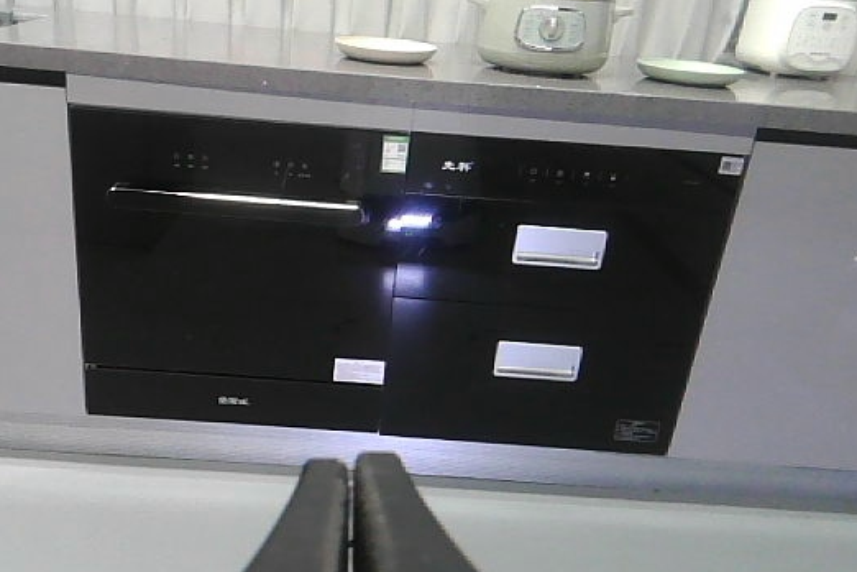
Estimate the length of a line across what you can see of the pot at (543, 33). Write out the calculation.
Physical size: about 24.5 cm
Endpoints: (479, 29), (610, 39)
Size in pixels = sqrt((610 - 479)^2 + (39 - 29)^2) = 131 px
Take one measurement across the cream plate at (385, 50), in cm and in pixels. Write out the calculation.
Physical size: about 17.8 cm
Endpoints: (336, 46), (433, 54)
Size in pixels = sqrt((433 - 336)^2 + (54 - 46)^2) = 97 px
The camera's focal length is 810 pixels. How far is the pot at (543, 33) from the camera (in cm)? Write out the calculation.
Depth = focal length * physical size / size in pixels = 810 * 24.5 / 131 = 151.5 cm
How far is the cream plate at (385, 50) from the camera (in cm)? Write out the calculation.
Depth = focal length * physical size / size in pixels = 810 * 17.8 / 97 = 148.6 cm
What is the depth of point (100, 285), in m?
1.516
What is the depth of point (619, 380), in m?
1.599
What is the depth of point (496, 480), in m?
1.713
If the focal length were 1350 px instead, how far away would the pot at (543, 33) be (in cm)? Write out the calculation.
Depth = focal length * physical size / size in pixels = 1350 * 24.5 / 131 = 252.5 cm
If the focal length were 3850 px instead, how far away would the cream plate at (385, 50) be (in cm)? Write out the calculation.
Depth = focal length * physical size / size in pixels = 3850 * 17.8 / 97 = 706.5 cm
